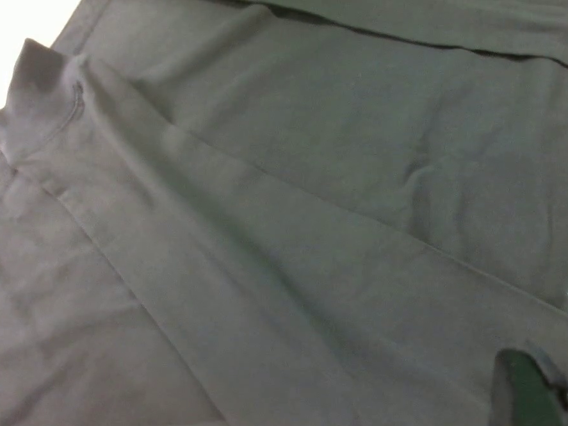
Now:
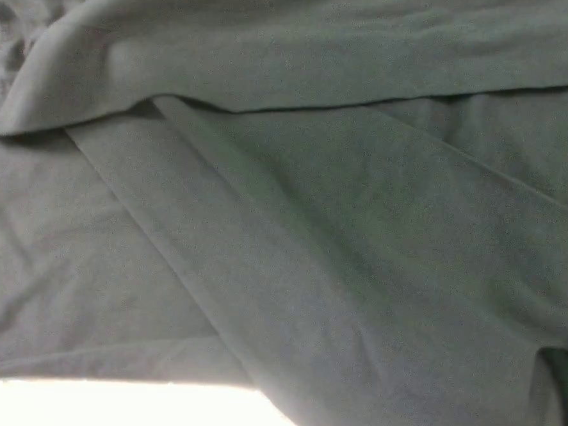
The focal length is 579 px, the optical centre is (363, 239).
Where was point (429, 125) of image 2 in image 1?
[412, 229]
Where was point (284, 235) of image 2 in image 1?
[285, 326]
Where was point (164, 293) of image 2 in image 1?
[174, 381]
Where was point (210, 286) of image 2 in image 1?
[217, 374]
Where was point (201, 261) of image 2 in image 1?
[209, 351]
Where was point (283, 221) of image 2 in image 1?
[285, 313]
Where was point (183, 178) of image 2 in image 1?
[196, 277]
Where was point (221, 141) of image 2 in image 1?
[231, 245]
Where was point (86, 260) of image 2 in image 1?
[103, 353]
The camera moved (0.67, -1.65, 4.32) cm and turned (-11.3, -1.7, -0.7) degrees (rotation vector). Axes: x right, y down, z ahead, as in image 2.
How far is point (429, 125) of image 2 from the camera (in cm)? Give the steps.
In image 1: (412, 229)
Lens distortion: small
Corrected for the turn = (412, 229) rotated by (11.3, 1.7, 0.7) degrees = (432, 113)
Parallax in y = 113 - 125 = -12 px
Pixels from centre = 113 - 239 = -126 px
Depth = (focal length * move down - pixels from centre * move ahead) / parallax = (579 * (-1.65) - (-126) * 4.32) / (-12) = (-955.35 - (-544.32)) / (-12) = -411.03 / (-12) = 34.3 cm
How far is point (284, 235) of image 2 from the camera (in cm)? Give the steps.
In image 1: (285, 326)
Lens distortion: small
Corrected for the turn = (285, 326) rotated by (11.3, 1.7, 0.7) degrees = (303, 210)
Parallax in y = 210 - 235 = -25 px
Pixels from centre = 210 - 239 = -29 px
Depth = (focal length * move down - pixels from centre * move ahead) / parallax = (579 * (-1.65) - (-29) * 4.32) / (-25) = (-955.35 - (-125.28)) / (-25) = -830.07 / (-25) = 33.2 cm
